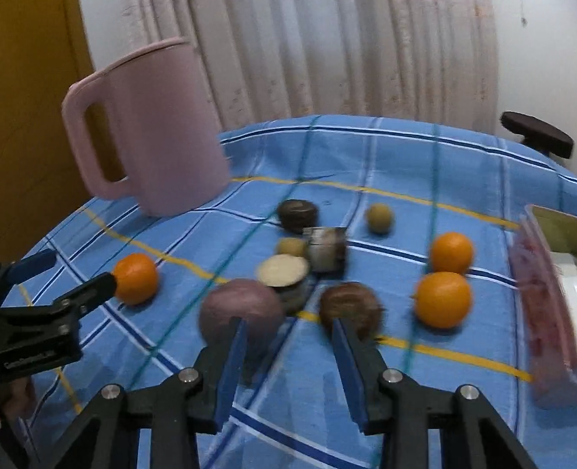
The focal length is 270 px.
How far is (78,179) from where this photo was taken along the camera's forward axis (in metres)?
0.81

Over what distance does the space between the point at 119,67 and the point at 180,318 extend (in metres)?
0.27

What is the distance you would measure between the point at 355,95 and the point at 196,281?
3.854ft

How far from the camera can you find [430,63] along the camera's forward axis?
114.7 centimetres

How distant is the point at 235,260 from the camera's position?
0.23 meters

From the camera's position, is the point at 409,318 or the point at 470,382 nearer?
the point at 470,382

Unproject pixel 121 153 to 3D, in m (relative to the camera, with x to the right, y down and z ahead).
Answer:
(-0.206, -0.105, 0.275)

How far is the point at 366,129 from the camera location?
0.964 feet

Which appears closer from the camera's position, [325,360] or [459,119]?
[325,360]

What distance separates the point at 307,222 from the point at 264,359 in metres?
0.12

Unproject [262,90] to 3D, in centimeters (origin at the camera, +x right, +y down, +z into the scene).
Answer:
(-9.7, -54.3, 90.1)

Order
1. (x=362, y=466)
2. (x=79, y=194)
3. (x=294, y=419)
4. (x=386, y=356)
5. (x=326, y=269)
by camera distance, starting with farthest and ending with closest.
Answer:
(x=79, y=194) > (x=326, y=269) > (x=386, y=356) > (x=294, y=419) > (x=362, y=466)

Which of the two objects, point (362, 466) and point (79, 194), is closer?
point (362, 466)

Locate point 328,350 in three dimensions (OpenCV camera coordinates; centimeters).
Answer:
(2.4, 6.9, 14.9)

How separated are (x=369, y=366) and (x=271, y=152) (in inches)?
12.64

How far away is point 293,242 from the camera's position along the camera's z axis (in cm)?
20.2

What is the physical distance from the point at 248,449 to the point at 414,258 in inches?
7.08

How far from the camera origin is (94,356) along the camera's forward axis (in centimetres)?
15.7

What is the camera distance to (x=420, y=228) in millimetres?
222

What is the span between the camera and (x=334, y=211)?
0.26 metres

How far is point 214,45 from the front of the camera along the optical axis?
0.72 metres

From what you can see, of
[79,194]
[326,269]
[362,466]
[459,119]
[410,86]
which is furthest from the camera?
[459,119]

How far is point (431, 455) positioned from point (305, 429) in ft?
0.22
